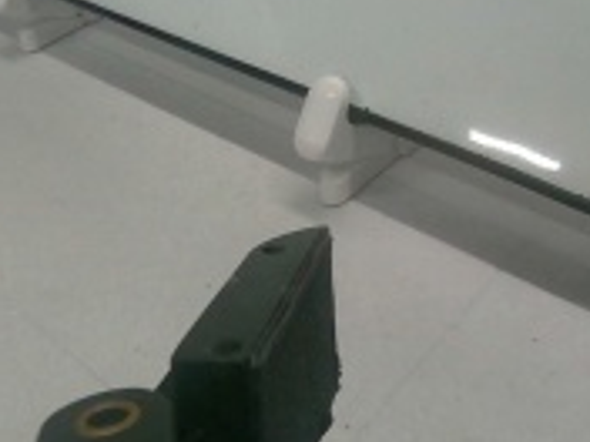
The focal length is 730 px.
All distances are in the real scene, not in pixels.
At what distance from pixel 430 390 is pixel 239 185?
0.314 feet

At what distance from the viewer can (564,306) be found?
168mm

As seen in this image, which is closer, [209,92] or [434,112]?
[434,112]

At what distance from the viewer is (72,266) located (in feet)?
0.730

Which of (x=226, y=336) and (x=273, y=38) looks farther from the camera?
(x=273, y=38)

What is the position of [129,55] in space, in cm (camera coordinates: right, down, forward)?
(-6.1, -6.3, 30.1)

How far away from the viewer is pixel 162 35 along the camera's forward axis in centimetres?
25.1

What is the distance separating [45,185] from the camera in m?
0.253

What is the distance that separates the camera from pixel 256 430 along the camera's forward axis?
7.3 cm

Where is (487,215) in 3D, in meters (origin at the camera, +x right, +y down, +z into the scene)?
(0.053, -0.001, 0.195)

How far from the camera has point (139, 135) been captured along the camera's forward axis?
0.860 feet

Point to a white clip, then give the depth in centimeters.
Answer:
(326, 138), 19.4 centimeters

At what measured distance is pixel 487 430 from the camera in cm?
15.2

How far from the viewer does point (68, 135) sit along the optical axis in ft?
0.890

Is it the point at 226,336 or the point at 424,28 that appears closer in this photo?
the point at 226,336

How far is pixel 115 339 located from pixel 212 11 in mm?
102

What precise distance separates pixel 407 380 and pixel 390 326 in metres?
0.016

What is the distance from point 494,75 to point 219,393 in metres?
0.119
